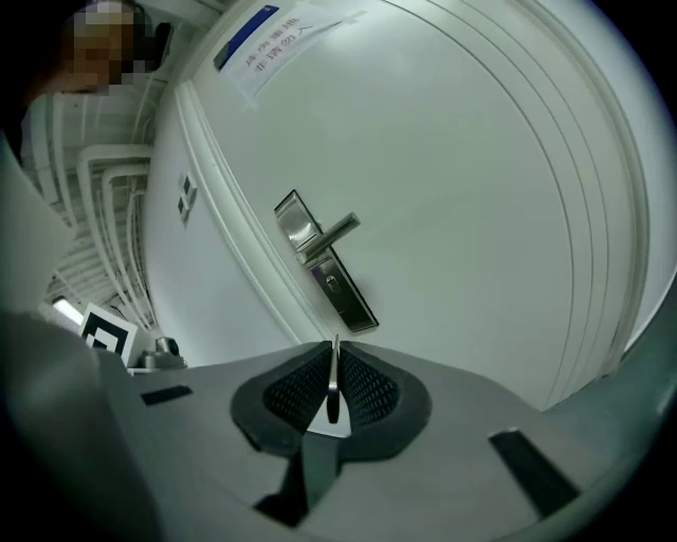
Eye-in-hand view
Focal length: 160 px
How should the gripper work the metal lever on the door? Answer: Grip the lever near its free end and turn it gently, without forcing it if it resists.
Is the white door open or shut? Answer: The white door looks shut.
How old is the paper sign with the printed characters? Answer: The photo can't show how old the paper sign is.
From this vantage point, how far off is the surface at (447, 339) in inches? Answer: 10.9 inches
